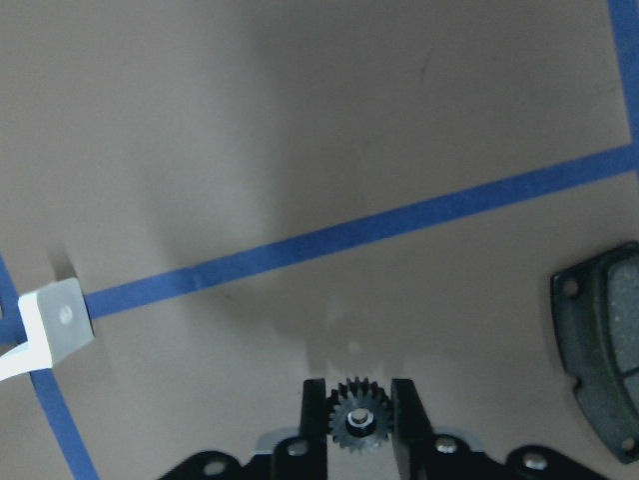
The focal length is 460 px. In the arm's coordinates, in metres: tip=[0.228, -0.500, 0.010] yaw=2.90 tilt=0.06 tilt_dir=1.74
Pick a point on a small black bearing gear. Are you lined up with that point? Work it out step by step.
Small black bearing gear: at (357, 422)
Spot straight below the gripper: (358, 408)
Error right in the image ≈ -0.001 m
Error up in the image ≈ 0.002 m
Image right, in the arm's axes = (cos(yaw), sin(yaw)) = (cos(2.90), sin(2.90)) = (-0.971, 0.239)
Image up, in the arm's axes = (-sin(yaw), cos(yaw)) = (-0.239, -0.971)
Move = error right * image right + error up * image up = -0.001 * (-0.971, 0.239) + 0.002 * (-0.239, -0.971) = (0.000, -0.002) m
Goal = tip + move = (0.228, -0.500) + (0.000, -0.002) = (0.228, -0.502) m
Length of the move = sqrt(0.000^2 + (-0.002)^2) = 0.002 m
Lined up (within 0.02 m)? 0.002 < 0.02, so yes
